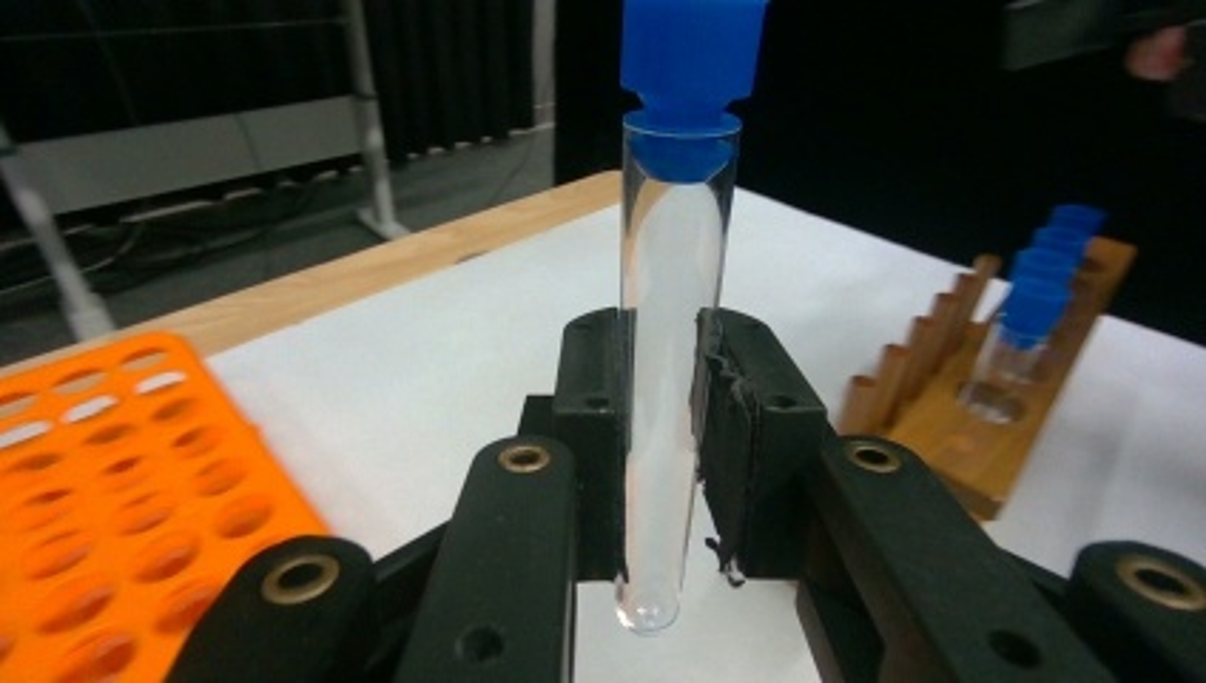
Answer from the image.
depth to the blue cap @ (1031, 308) ... 0.19 m.
est. length of the blue cap @ (1031, 308) ... 0.02 m.
